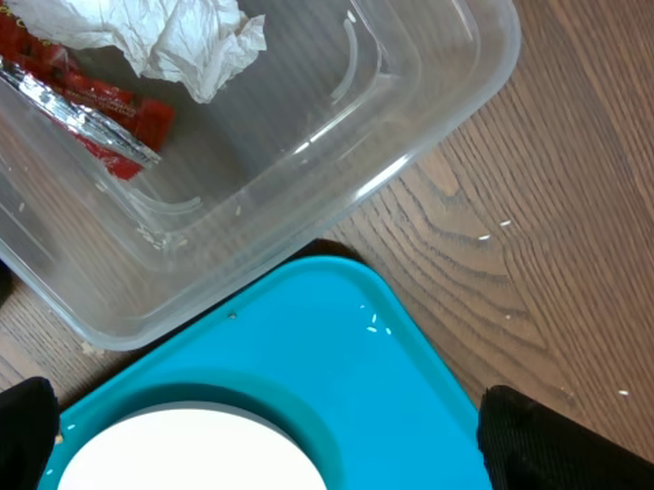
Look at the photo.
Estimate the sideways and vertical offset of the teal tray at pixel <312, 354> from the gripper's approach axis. right by 1.1 inches / down by 4.6 inches
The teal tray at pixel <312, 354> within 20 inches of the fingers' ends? yes
